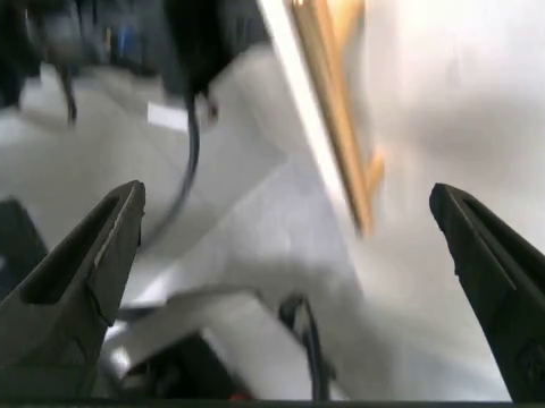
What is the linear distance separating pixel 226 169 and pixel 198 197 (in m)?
0.092

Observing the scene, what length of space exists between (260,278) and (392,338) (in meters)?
0.301

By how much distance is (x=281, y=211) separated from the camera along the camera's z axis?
906 mm

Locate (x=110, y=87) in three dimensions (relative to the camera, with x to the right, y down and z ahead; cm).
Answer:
(-26.5, -19.1, 60.5)

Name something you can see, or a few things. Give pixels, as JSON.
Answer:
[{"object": "handle", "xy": [337, 91]}]

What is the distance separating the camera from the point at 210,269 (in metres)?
0.909

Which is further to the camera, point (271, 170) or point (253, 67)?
point (271, 170)

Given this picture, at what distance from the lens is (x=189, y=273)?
92.9cm

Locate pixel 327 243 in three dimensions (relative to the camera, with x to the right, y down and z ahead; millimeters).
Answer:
(121, 86, 826)

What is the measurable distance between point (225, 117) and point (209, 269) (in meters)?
0.371

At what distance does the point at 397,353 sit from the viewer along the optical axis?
2.232 feet

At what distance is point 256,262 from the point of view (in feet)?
2.851

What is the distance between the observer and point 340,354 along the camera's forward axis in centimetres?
71.3

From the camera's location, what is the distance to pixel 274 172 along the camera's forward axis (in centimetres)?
94.9

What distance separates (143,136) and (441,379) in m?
0.675

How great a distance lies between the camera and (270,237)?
2.902 feet

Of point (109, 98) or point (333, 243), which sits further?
point (333, 243)
